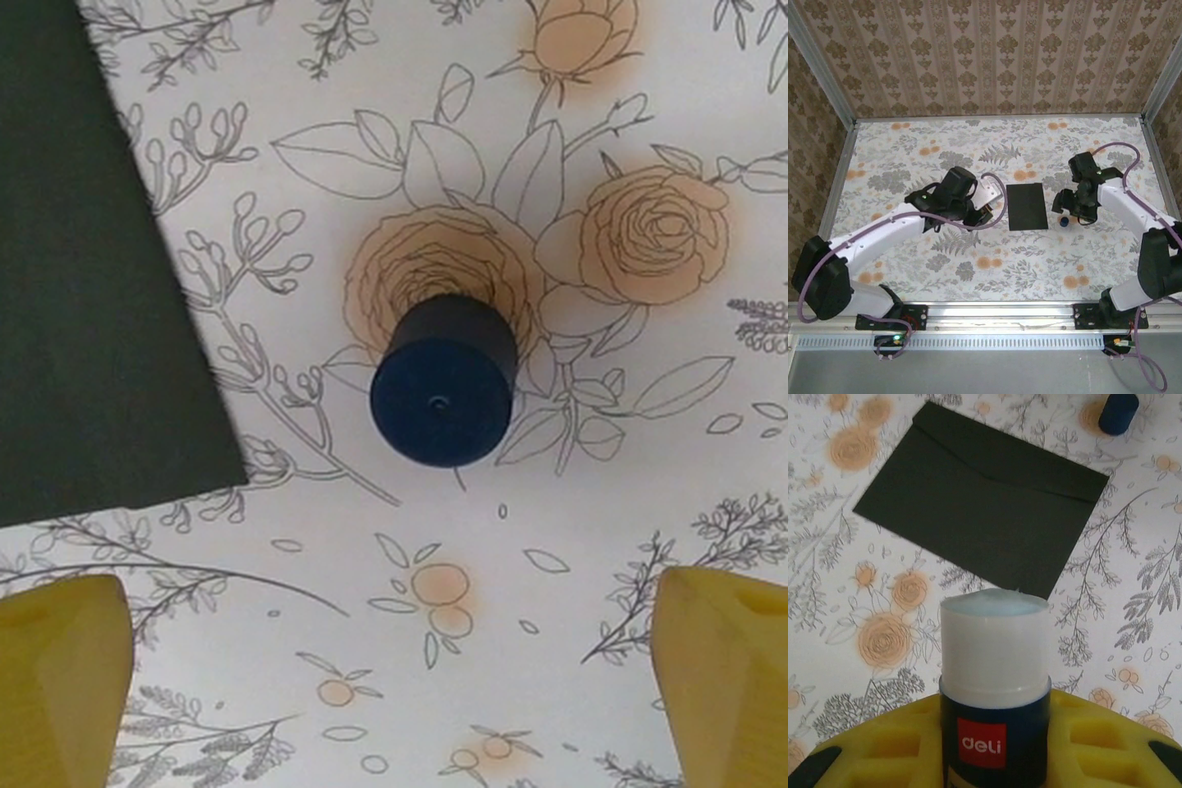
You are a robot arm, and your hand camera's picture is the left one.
**Question:** What's the spacing between the jaw tips and the blue cap at 443,381? No need to be exact.
**Answer:** roughly 5 centimetres

